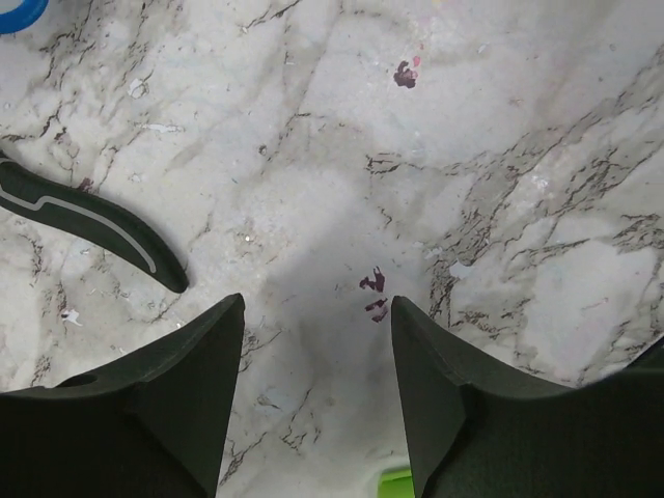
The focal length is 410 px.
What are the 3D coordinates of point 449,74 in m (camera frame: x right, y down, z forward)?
(0.042, -0.066, 0.149)

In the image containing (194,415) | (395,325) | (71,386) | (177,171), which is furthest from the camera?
(177,171)

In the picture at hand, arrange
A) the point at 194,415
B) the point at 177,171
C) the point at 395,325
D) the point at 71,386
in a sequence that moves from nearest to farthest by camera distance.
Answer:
the point at 71,386 → the point at 194,415 → the point at 395,325 → the point at 177,171

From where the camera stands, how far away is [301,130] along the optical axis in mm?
156

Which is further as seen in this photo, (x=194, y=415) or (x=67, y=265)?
(x=67, y=265)

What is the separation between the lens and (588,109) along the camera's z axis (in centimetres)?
14.6

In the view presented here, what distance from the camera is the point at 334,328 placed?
16.5 centimetres

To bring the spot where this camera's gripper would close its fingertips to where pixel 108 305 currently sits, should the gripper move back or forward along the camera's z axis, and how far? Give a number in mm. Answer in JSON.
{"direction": "forward", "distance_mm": 24}

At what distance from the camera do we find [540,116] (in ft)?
0.485

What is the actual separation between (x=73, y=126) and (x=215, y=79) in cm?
6.3

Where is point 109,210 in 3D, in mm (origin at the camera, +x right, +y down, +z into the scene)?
(-89, -17, 159)

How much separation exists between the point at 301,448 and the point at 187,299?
80 millimetres

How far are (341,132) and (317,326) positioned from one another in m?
0.077

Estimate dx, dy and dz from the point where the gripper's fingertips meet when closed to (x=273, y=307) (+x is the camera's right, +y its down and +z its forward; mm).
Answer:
(-19, 3, 17)

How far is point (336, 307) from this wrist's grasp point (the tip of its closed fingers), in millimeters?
17

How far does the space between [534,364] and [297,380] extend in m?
0.096

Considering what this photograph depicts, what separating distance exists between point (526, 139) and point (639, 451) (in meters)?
0.138

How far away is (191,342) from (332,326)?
0.252 feet

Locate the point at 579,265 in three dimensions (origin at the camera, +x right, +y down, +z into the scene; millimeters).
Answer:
(93, 4, 153)

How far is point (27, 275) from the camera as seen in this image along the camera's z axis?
175 mm

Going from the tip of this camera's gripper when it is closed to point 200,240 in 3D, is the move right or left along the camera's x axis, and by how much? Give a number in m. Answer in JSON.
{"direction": "left", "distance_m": 0.048}

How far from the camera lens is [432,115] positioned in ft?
0.496

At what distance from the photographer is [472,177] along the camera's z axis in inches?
6.02

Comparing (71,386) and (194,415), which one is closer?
(71,386)

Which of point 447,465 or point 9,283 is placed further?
point 9,283

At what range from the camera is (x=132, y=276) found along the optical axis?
0.171 metres

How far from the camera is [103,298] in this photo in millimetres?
173
